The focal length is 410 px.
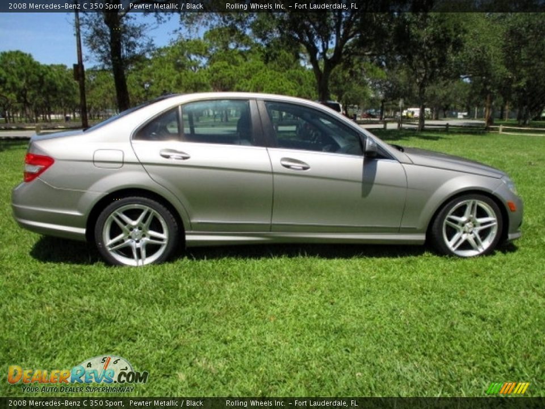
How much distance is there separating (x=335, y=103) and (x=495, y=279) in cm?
1572

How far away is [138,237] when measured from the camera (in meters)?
3.75

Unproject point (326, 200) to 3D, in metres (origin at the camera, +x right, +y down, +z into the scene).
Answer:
(0.50, -0.04, 3.82)

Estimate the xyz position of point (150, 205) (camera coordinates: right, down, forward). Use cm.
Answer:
(-109, 1, 368)

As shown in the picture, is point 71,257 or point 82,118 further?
point 82,118

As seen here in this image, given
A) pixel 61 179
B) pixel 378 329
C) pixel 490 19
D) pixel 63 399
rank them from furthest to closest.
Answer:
pixel 490 19, pixel 61 179, pixel 378 329, pixel 63 399

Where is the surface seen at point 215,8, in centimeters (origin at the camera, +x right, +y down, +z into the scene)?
(-253, -868, 1833)

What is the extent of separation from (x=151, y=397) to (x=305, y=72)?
1960 inches

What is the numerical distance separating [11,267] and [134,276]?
124cm

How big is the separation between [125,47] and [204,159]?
17.2m

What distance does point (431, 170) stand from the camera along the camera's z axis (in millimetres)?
3953

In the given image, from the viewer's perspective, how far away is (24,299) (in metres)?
3.21

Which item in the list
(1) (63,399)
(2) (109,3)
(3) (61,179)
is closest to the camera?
(1) (63,399)

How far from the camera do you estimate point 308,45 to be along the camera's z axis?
66.1 feet

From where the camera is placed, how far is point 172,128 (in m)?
3.77

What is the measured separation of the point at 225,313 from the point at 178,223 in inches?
44.8

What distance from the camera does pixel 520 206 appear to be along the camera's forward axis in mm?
4168

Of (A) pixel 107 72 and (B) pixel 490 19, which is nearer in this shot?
(A) pixel 107 72

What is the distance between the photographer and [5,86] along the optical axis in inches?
1523

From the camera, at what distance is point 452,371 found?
95.6 inches

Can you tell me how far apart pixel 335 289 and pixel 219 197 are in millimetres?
1301

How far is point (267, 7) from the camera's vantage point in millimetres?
18125

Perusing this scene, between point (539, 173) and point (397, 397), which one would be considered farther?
point (539, 173)
